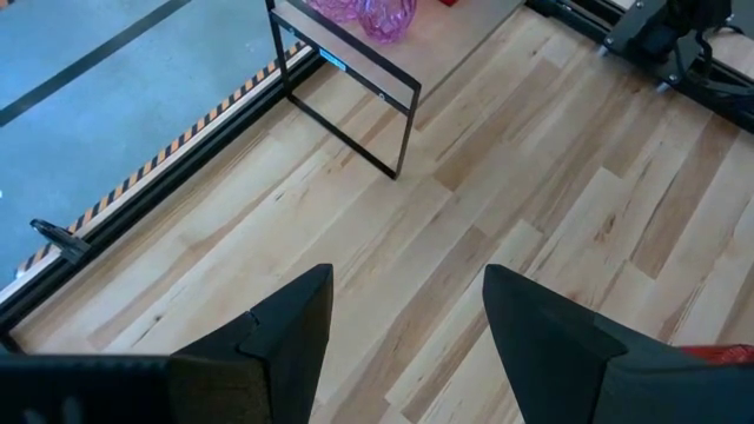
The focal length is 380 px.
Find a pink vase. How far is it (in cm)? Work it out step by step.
Position in the image: (385, 21)
Edges: (359, 21), (410, 21)
Apparent size = 410 − 359 = 51 px
Physical size ≈ 5.2 cm
Distance from the camera = focal length × physical size / apparent size = 380 × 5.2 / 51 = 38.7 cm
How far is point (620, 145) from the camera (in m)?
0.551
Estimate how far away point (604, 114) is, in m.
0.569
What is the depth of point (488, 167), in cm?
52.7
